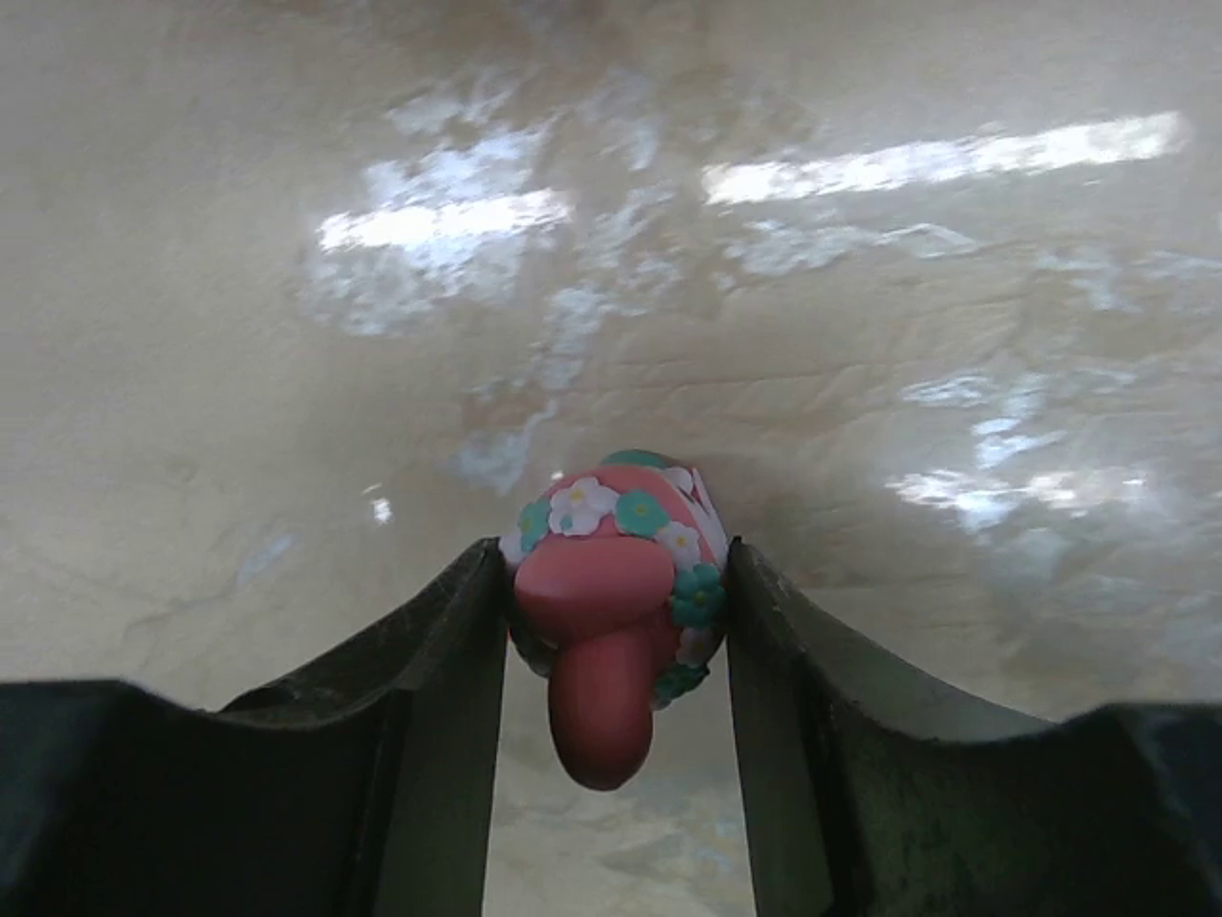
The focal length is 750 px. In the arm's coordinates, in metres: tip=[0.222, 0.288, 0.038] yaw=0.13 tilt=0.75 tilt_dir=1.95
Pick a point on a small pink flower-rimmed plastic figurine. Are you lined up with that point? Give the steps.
Small pink flower-rimmed plastic figurine: at (617, 554)
Spot straight below the gripper: (619, 560)
Offset right in the image ≈ 0.006 m
Offset up in the image ≈ 0.009 m
Image right, in the arm's axes = (cos(yaw), sin(yaw)) = (cos(0.13), sin(0.13)) = (0.992, 0.130)
Image up, in the arm's axes = (-sin(yaw), cos(yaw)) = (-0.130, 0.992)
Move = offset right × image right + offset up × image up = 0.006 × (0.992, 0.130) + 0.009 × (-0.130, 0.992) = (0.005, 0.010) m
Target = tip + move = (0.222, 0.288) + (0.005, 0.010) = (0.227, 0.298) m
Length of the move = √(0.005² + 0.010²) = 0.011 m
Lined up (within 0.02 m)? 0.011 < 0.02, so yes
